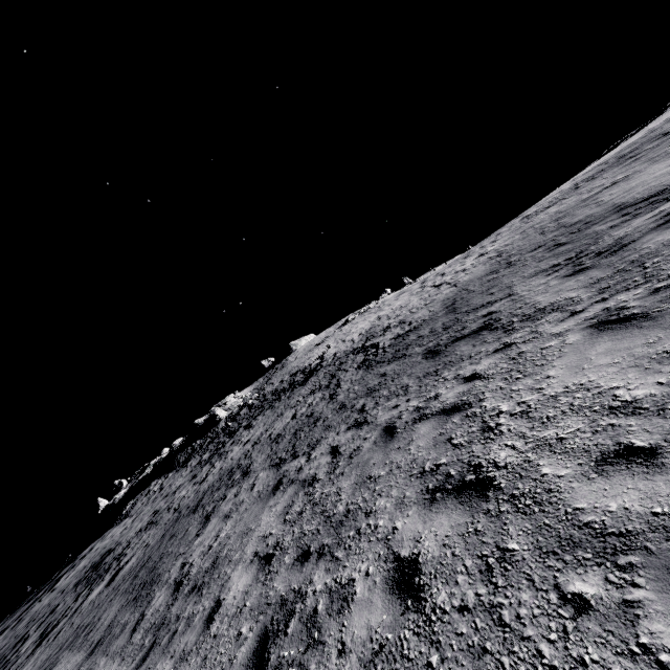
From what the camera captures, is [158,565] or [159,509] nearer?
[158,565]

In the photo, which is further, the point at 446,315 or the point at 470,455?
the point at 446,315

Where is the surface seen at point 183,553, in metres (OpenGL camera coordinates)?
(-4.41, -6.36, -9.76)

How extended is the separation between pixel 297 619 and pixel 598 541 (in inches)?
121

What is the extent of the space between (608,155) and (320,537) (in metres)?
34.1

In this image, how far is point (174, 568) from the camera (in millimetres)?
9141

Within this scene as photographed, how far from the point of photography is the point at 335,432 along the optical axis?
1002cm

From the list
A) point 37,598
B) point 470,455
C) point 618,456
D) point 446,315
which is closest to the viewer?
point 618,456

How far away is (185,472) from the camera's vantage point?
96.8ft

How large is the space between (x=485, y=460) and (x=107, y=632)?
434 inches

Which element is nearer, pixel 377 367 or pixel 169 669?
pixel 169 669

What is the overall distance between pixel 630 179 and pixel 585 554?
15794 mm

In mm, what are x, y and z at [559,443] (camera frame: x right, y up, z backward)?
(2016, -973, -3008)

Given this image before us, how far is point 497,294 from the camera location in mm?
11023

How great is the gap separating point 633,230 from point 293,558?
9.59m

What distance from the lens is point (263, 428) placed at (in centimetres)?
1961

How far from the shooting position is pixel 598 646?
1.61 metres

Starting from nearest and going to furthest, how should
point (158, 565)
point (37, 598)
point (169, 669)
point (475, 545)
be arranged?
point (475, 545), point (169, 669), point (158, 565), point (37, 598)

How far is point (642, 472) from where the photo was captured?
221 cm

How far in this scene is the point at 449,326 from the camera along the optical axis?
1170 centimetres

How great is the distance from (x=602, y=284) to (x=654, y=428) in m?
4.84

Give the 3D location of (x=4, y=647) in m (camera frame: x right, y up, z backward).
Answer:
(-17.62, -16.67, -17.88)

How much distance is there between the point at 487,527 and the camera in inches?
108
